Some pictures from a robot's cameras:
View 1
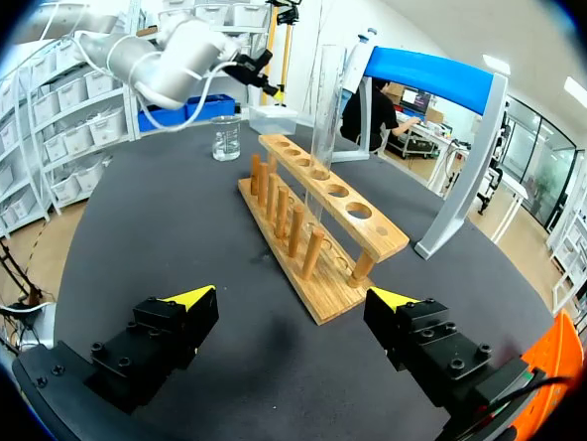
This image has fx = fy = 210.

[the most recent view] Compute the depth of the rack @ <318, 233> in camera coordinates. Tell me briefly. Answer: Looks like 15.5 cm.
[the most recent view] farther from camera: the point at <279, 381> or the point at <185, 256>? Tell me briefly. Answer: Probably the point at <185, 256>.
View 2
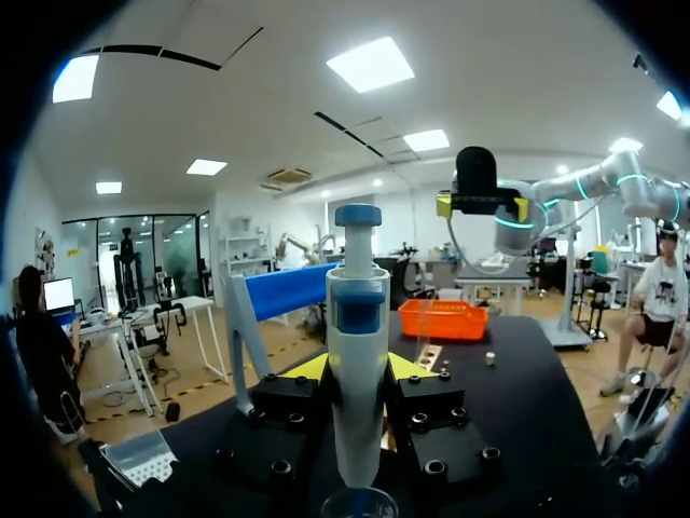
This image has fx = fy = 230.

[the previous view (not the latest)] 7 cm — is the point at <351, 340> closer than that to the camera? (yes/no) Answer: No.
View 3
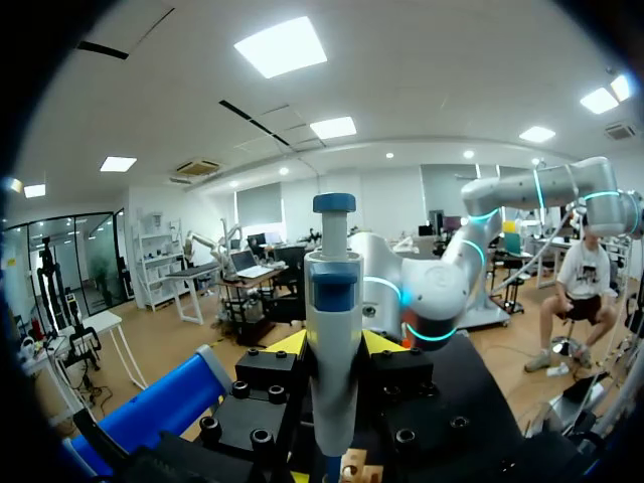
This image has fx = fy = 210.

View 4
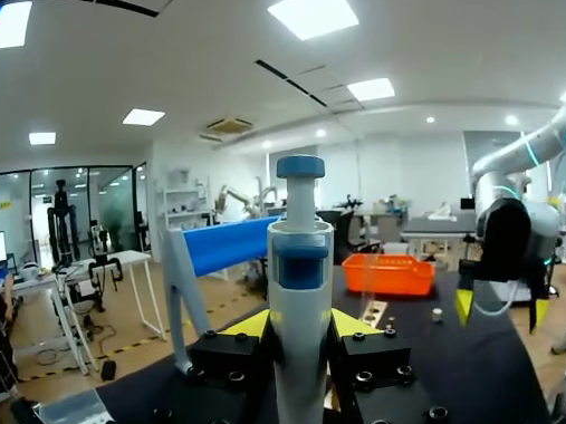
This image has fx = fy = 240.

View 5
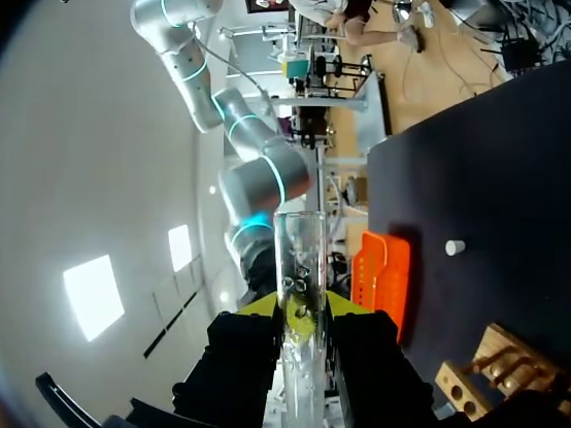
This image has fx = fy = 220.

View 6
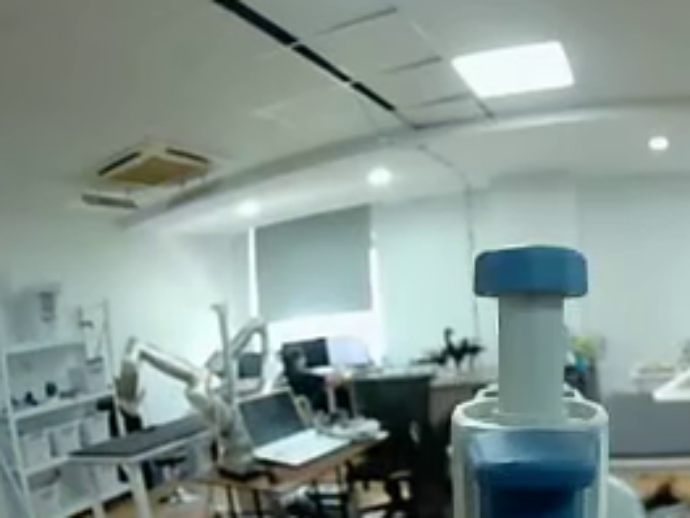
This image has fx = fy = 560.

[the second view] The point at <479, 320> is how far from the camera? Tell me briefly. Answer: Maybe 60.5 cm.
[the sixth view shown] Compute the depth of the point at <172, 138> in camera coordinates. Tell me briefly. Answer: Estimated at 368.9 cm.
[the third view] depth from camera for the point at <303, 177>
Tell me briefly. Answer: Estimated at 534.0 cm.
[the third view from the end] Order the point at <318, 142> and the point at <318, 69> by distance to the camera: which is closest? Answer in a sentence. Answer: It's the point at <318, 69>.
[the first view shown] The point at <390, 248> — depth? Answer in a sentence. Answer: The point at <390, 248> sits about 13.2 cm away.
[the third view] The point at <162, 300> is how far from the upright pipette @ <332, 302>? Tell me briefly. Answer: Close to 476.6 cm.
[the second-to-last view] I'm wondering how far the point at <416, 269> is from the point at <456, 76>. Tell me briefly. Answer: About 128.3 cm.
